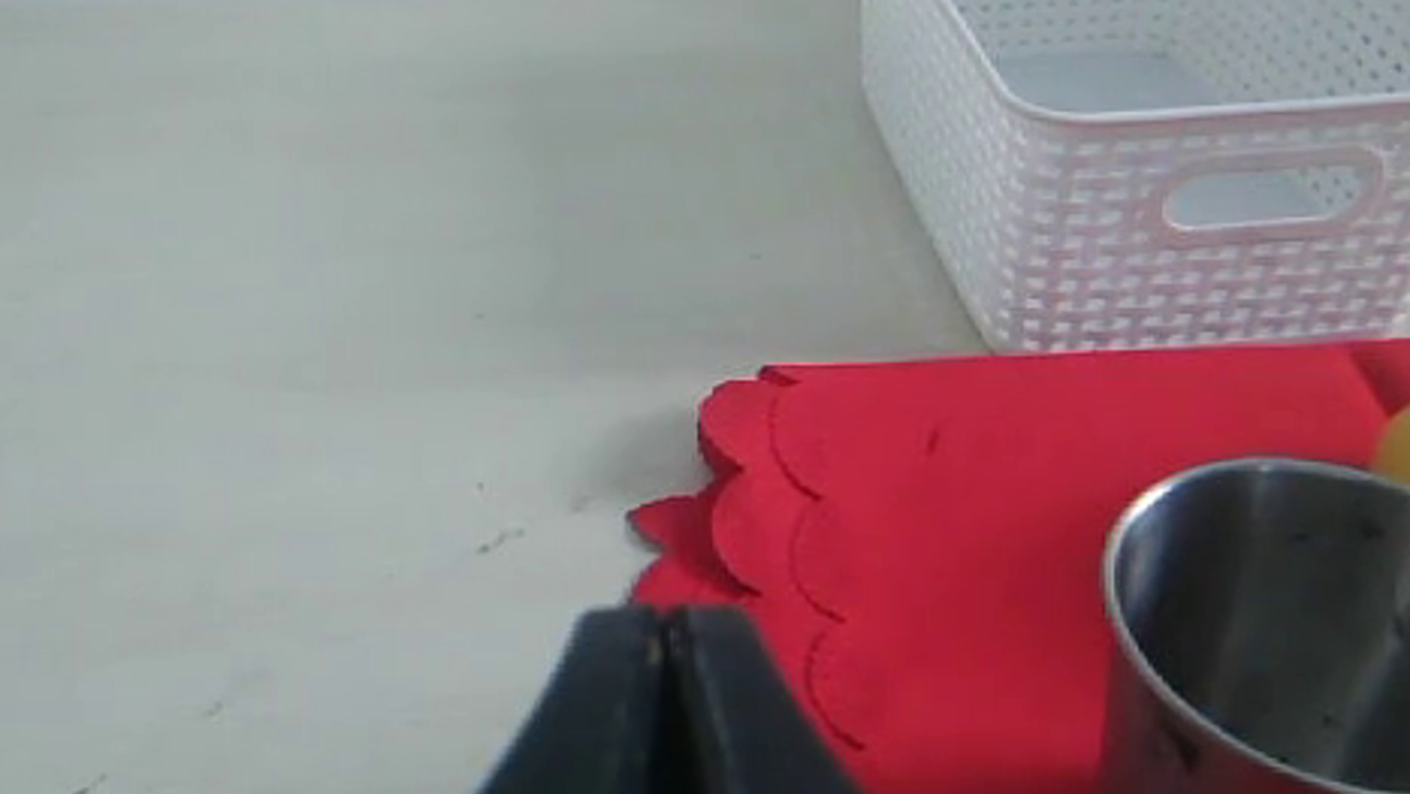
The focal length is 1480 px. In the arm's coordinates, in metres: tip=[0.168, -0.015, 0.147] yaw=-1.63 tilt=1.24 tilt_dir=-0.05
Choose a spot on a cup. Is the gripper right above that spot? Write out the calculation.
Cup: at (1329, 720)
Where the gripper would land: below the image
Gap right in the image ≈ 0.128 m
Gap up in the image ≈ 0.108 m
Image right, in the arm's axes = (cos(yaw), sin(yaw)) = (cos(-1.63), sin(-1.63)) = (-0.059, -0.998)
Image up, in the arm's axes = (-sin(yaw), cos(yaw)) = (0.998, -0.059)
Move = gap right × image right + gap up × image up = 0.128 × (-0.059, -0.998) + 0.108 × (0.998, -0.059) = (0.100, -0.134) m
Target = tip + move = (0.168, -0.015) + (0.100, -0.134) = (0.268, -0.149) m
Length of the move = √(0.100² + (-0.134)²) = 0.167 m
Lined up (within 0.02 m)? 0.167 ≥ 0.02, so no
